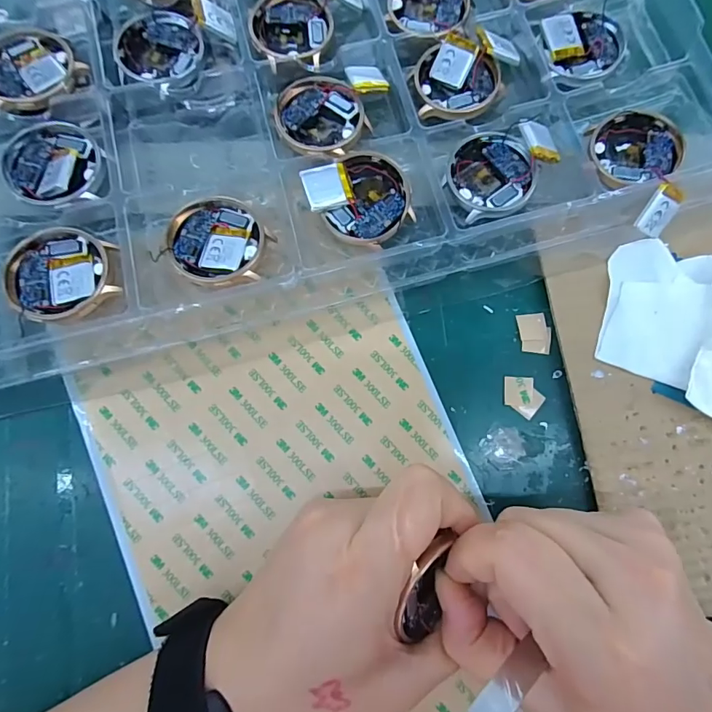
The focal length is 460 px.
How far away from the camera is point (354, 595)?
150mm

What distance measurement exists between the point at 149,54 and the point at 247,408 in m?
0.196

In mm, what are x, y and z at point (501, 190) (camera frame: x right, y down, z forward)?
(73, -81, 223)

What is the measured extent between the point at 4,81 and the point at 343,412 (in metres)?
0.237

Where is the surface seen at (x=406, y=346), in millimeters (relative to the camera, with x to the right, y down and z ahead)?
(28, -4, 241)

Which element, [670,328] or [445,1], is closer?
[670,328]

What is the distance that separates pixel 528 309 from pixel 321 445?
13.2 cm

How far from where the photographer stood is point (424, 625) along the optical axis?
0.576ft

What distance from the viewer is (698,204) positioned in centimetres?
22.0

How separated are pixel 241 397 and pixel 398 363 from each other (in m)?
0.082

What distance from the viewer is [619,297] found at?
0.225m

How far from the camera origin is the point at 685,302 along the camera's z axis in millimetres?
219

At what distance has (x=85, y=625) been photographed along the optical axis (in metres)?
0.226

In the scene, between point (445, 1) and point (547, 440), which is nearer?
point (547, 440)

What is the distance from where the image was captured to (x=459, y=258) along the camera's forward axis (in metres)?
0.240

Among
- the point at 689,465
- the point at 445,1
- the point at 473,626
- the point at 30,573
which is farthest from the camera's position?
the point at 445,1

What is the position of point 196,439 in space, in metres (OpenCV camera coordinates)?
(-0.077, 0.042, 0.238)

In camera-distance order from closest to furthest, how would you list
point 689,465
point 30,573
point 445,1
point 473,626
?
point 473,626, point 689,465, point 30,573, point 445,1

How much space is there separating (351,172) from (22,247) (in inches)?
6.08

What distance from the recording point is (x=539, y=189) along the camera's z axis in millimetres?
225

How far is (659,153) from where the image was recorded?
8.43 inches

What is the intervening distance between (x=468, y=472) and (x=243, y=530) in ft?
0.374
